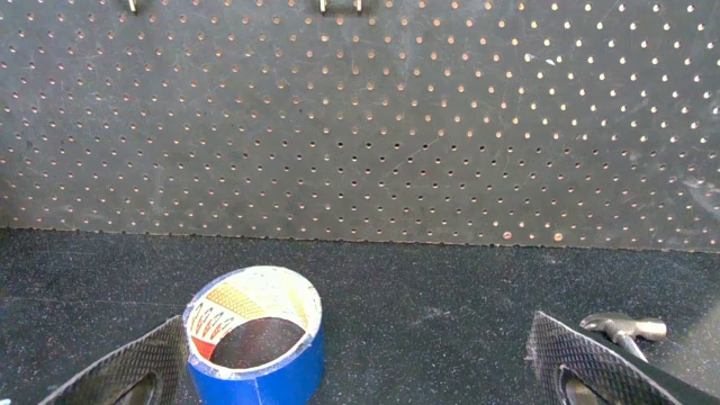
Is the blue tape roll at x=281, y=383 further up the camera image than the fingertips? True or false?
false

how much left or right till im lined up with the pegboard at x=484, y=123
105 millimetres right

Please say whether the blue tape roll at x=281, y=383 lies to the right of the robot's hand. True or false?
false

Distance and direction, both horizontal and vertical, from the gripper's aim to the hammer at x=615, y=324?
189 millimetres right, then 132 millimetres down

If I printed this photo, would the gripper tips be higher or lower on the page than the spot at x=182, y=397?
higher

